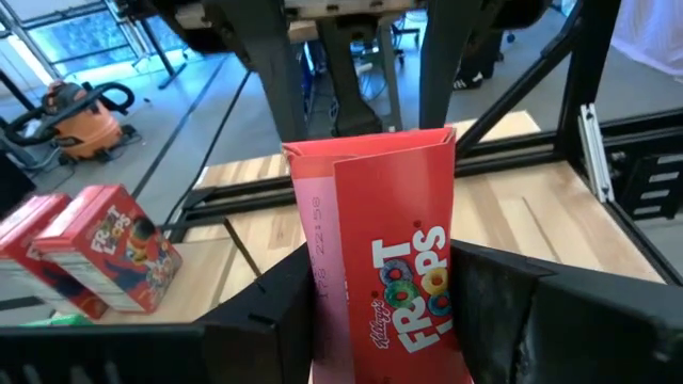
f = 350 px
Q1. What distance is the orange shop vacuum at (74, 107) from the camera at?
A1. 278.8 cm

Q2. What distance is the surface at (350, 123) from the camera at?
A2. 54.0 cm

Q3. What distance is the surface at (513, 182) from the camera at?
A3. 61.1 cm

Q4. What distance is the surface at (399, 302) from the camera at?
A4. 8.2 cm

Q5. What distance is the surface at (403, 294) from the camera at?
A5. 8.2 cm

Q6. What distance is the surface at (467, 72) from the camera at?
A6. 274.5 cm

